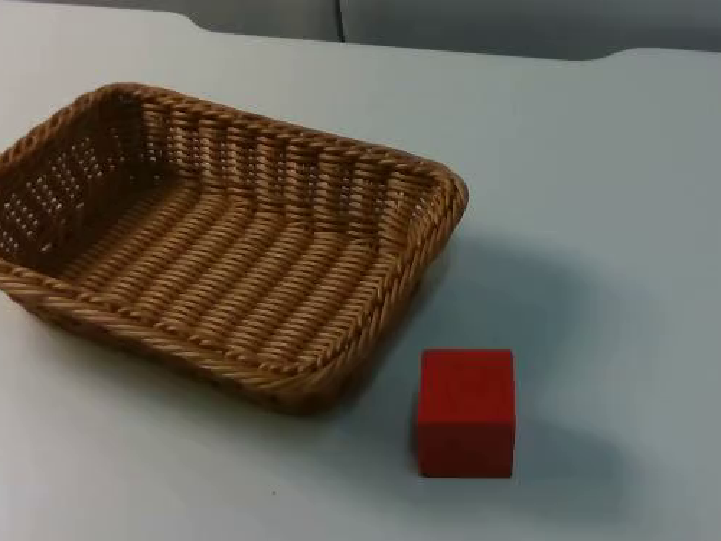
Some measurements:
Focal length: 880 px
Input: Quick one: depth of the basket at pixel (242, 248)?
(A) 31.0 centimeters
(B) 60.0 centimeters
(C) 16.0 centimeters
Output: (B) 60.0 centimeters
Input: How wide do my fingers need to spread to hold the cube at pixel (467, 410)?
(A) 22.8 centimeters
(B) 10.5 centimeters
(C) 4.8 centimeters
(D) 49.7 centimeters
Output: (C) 4.8 centimeters
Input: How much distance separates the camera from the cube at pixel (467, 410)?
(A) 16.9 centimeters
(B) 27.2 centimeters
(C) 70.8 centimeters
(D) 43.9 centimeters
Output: (D) 43.9 centimeters
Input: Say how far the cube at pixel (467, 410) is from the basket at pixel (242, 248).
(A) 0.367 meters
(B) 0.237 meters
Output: (B) 0.237 meters
